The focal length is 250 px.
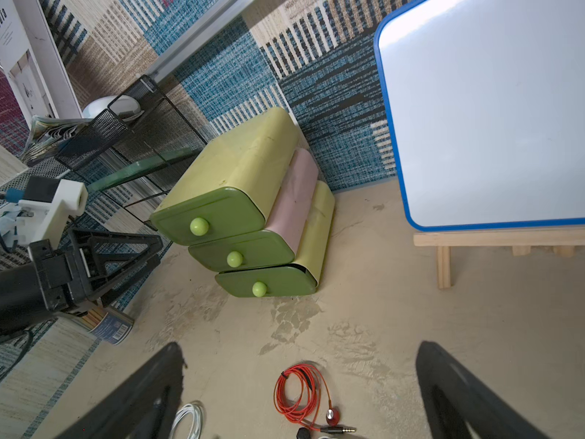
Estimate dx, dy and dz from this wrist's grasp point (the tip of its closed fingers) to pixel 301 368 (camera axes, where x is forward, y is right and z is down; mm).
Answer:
(245, 10, 141)

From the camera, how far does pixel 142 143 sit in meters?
0.723

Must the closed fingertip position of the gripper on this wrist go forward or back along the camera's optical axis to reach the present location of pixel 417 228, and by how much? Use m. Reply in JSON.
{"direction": "forward", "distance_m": 0.194}

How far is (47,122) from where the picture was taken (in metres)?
0.445

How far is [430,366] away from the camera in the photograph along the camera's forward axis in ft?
0.282

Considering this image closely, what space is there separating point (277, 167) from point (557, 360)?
37.1 centimetres

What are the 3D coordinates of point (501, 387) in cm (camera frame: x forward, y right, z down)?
(22.9, 20.1, 15.0)

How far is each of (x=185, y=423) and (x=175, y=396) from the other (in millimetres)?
395

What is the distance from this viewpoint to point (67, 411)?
1.868ft

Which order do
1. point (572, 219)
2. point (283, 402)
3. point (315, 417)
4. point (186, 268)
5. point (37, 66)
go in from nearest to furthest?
point (572, 219) → point (315, 417) → point (283, 402) → point (37, 66) → point (186, 268)

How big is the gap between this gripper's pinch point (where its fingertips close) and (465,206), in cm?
24.6

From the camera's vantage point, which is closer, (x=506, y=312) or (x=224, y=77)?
(x=506, y=312)

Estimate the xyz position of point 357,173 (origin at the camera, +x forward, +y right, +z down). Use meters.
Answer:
(0.571, 0.153, -0.100)

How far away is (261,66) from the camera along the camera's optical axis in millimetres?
482

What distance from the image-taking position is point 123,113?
1.761ft

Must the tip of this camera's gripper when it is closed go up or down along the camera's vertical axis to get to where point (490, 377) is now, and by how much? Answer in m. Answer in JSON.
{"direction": "down", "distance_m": 0.096}

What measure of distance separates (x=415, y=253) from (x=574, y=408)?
0.668 feet

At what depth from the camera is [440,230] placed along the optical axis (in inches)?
10.85

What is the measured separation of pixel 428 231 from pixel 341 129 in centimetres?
30.4

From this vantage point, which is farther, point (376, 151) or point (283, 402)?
point (376, 151)

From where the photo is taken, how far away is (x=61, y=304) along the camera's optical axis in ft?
0.810

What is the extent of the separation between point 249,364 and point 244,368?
10 mm

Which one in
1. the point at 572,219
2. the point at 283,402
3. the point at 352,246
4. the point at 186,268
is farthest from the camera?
the point at 186,268

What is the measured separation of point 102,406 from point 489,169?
11.90 inches

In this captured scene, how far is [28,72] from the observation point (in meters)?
0.531

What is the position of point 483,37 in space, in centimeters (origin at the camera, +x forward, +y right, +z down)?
(19.6, 15.9, -14.0)
